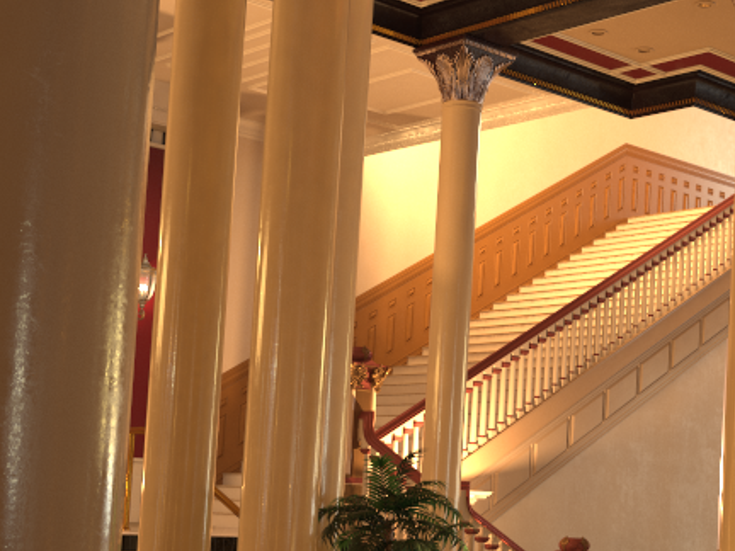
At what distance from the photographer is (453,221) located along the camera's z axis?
1292 cm

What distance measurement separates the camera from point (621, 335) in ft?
53.4

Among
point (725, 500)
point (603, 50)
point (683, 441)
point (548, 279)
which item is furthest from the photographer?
point (548, 279)

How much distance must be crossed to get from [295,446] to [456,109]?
23.0 ft

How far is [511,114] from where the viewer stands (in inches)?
654

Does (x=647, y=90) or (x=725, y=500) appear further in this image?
(x=647, y=90)

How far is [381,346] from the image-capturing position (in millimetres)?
19038

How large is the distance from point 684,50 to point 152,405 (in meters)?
8.27

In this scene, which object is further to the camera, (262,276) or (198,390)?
(198,390)

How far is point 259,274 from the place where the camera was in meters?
6.71

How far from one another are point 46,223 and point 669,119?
2263 cm

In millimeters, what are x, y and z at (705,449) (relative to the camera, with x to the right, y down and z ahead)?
(4053, 2064, 17221)

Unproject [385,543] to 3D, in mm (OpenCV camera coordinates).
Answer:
(113, 1296, 7069)

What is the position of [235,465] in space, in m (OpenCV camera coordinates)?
(-1.50, 2.24, 17.42)

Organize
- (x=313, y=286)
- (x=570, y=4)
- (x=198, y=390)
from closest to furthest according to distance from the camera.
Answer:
(x=313, y=286) → (x=198, y=390) → (x=570, y=4)

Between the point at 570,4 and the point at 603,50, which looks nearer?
the point at 570,4

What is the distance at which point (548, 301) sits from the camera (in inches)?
773

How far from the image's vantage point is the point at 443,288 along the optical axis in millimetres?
12857

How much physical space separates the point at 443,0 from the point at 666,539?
23.3ft

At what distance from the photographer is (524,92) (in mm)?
15951

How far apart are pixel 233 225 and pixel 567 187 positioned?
235 inches

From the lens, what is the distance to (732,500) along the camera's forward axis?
1021 centimetres

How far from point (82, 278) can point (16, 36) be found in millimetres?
224
